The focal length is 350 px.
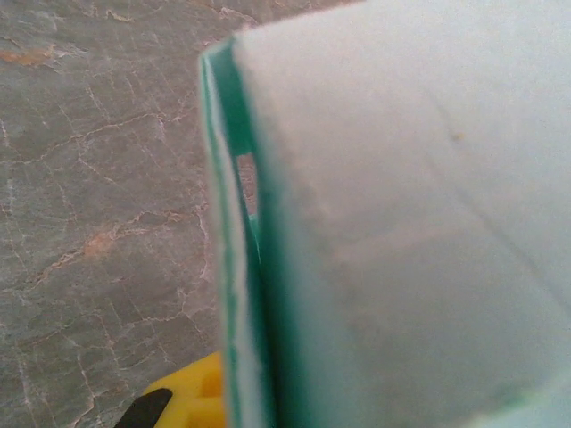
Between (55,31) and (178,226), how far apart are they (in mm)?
124

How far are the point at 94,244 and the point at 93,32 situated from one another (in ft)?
0.408

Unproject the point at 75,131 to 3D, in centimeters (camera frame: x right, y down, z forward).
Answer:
(-10.8, -4.4, 18.3)

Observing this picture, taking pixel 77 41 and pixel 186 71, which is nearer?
pixel 77 41

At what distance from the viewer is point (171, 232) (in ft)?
0.677

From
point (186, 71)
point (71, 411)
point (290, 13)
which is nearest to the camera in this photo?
point (71, 411)

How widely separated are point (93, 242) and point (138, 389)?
0.255 ft

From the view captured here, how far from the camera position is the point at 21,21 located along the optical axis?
0.178 metres

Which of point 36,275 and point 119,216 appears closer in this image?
point 36,275

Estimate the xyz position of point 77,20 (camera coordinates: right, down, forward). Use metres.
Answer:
(-0.116, -0.111, 0.197)

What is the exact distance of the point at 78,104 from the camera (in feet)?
0.615

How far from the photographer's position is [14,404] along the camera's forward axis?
14.4 centimetres

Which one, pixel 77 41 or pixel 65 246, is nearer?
pixel 65 246

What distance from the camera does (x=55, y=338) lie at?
157 mm

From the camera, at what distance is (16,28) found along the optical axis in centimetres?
17.6

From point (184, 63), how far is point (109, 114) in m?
0.070

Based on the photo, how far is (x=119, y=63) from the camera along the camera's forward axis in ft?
0.682

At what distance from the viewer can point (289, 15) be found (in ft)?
1.104

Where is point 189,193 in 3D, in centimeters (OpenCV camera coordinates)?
(-5.7, -1.3, 22.0)

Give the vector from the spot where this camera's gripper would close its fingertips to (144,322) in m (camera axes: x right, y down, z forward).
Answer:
(-0.073, 0.022, 0.091)

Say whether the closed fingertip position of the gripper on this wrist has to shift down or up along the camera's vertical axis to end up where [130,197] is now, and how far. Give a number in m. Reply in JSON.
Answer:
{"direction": "up", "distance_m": 0.044}

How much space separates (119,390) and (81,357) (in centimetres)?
2.5

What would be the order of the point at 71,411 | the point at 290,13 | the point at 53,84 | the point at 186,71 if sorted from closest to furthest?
the point at 71,411 < the point at 53,84 < the point at 186,71 < the point at 290,13

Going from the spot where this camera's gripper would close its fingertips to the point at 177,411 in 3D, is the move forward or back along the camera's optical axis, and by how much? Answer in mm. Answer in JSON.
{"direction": "back", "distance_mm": 36}

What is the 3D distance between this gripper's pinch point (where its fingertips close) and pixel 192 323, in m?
0.123

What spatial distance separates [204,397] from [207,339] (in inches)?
5.81

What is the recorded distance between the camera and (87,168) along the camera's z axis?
0.601 ft
